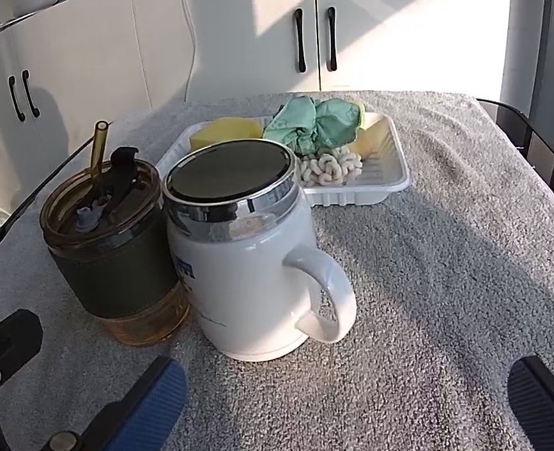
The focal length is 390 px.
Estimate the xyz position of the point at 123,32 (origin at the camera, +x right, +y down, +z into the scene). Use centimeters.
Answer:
(-35.1, -41.7, 74.1)

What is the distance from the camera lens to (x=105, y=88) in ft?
2.700

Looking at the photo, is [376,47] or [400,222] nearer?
[400,222]

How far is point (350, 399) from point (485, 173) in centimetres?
31.8

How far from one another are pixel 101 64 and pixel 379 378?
0.872 m

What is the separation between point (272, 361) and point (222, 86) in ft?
2.216

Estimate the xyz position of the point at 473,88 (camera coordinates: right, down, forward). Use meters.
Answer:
(0.395, -0.292, 0.702)

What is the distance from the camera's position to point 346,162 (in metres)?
0.374

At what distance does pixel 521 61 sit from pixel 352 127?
0.549 metres

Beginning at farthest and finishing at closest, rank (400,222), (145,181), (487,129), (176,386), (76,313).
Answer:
(487,129), (400,222), (76,313), (145,181), (176,386)

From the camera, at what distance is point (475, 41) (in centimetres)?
64.4

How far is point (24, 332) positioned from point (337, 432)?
169mm

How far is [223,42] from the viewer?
735mm

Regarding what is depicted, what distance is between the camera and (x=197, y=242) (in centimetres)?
20.0

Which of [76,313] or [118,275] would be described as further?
[76,313]

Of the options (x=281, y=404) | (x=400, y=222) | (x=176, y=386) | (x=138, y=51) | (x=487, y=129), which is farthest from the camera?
(x=138, y=51)

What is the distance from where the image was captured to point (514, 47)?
629 mm

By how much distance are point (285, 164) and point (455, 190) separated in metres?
0.248

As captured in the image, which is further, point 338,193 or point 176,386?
point 338,193

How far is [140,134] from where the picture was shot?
2.056 ft

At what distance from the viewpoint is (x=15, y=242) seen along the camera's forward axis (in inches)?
16.54

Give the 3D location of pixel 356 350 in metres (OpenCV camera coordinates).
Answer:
(0.050, 0.082, 0.242)

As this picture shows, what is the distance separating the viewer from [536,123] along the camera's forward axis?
661 mm
